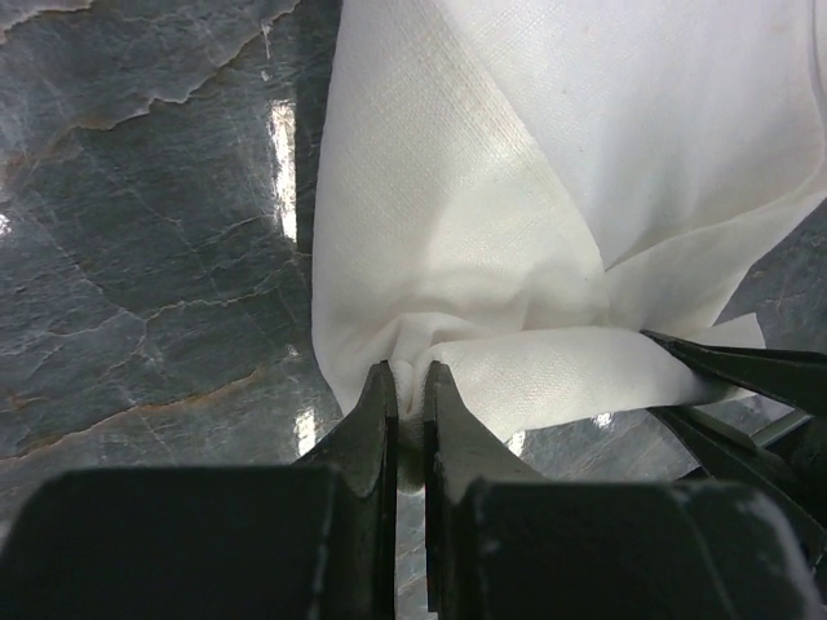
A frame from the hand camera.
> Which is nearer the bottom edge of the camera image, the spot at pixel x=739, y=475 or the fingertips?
the spot at pixel x=739, y=475
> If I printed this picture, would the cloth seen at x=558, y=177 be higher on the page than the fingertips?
yes
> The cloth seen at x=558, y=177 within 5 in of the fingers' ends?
yes
